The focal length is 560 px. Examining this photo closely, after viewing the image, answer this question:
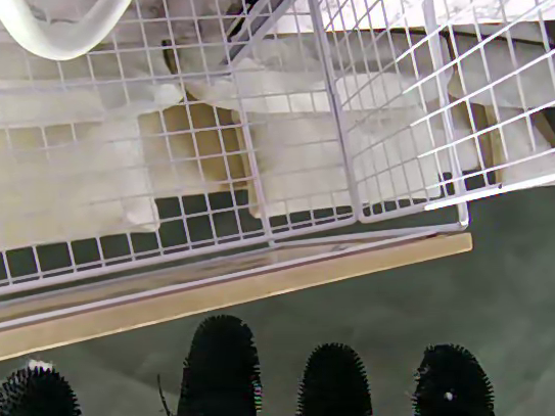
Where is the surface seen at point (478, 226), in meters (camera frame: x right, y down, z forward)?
(0.323, 0.030, 0.874)

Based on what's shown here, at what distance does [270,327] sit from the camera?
73.1 cm

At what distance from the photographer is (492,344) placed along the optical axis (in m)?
0.83

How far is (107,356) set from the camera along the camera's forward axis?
67.4cm

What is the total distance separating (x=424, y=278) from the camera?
816 mm

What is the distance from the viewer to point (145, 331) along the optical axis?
0.69 metres

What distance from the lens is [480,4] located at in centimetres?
50.8

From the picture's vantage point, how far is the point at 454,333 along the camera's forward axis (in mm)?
813

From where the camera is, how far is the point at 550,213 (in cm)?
94.4

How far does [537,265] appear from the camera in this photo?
905mm

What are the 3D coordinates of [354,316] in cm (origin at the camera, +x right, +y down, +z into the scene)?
(10.8, 15.2, 76.6)
